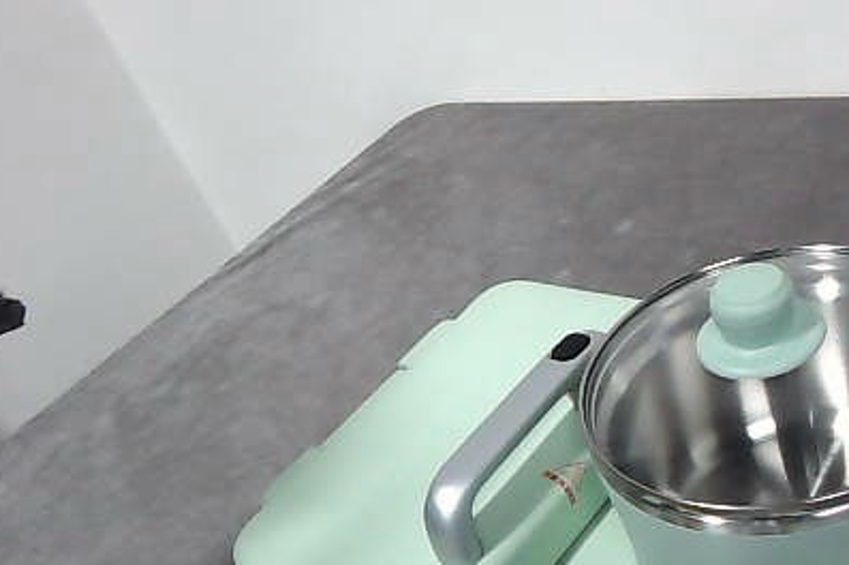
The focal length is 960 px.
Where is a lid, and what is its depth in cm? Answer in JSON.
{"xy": [794, 384], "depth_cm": 36.4}
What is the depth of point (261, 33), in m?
1.269
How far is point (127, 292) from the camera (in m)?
1.574
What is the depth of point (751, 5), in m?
0.819
